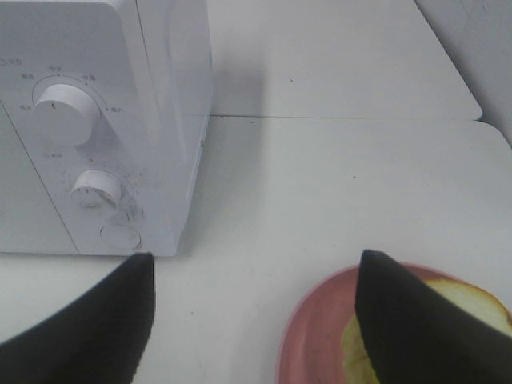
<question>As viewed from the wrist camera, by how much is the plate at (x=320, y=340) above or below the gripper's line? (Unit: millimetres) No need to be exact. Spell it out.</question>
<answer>down one hundred seventy-four millimetres</answer>
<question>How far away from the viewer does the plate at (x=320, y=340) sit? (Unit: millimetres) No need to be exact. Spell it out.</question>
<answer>three hundred thirty-five millimetres</answer>
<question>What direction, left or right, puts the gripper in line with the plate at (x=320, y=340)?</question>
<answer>right</answer>
